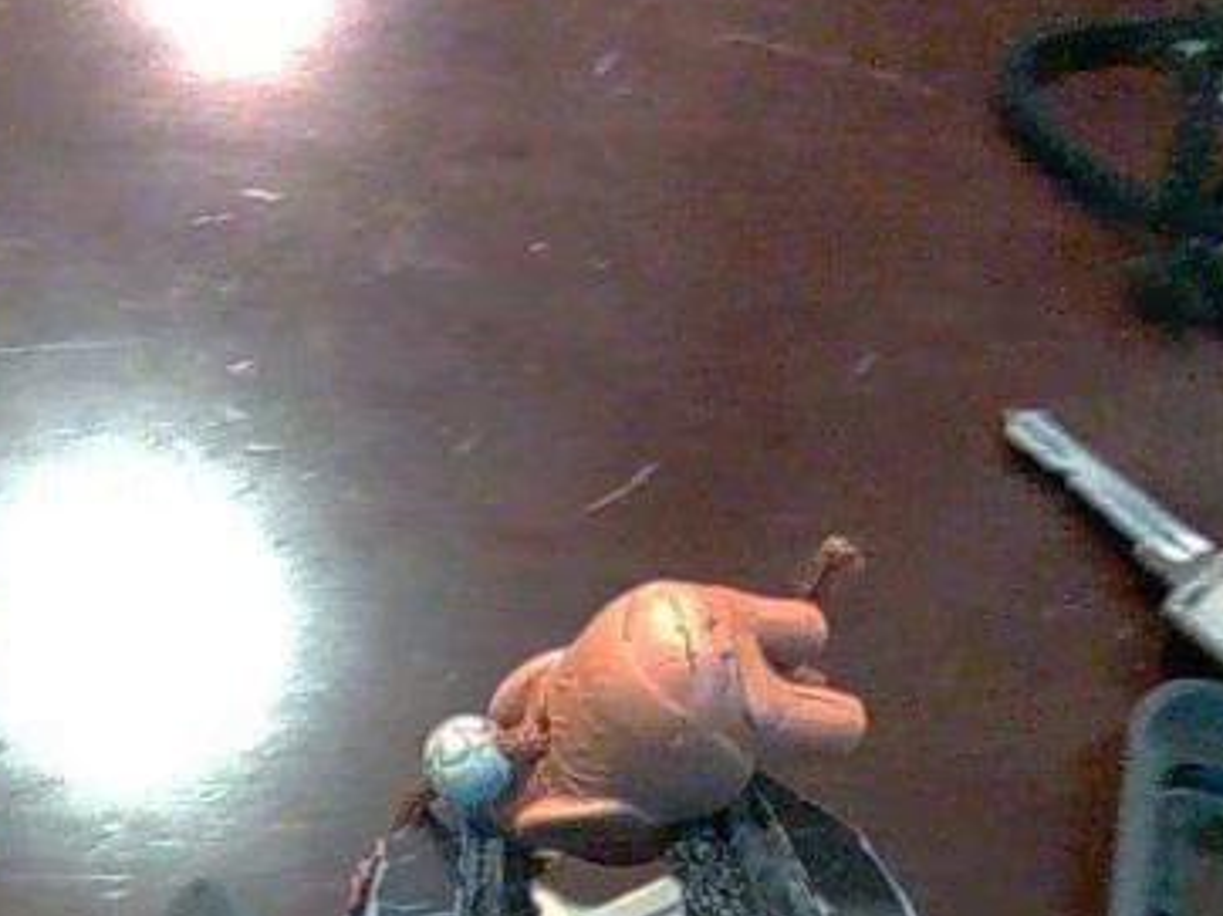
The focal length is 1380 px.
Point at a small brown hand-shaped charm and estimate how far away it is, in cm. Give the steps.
Position in the image: (633, 731)
Edge pixels: (491, 806), (822, 624)
Size in the image = √((822 − 491)² + (806 − 624)²) = 378 px
Actual size ≈ 2.6 cm
Depth = focal length × actual size ÷ size in the image = 1380 × 2.6 ÷ 378 = 9.5 cm
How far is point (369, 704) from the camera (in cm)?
14.7
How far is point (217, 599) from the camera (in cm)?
15.2
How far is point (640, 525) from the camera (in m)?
0.16
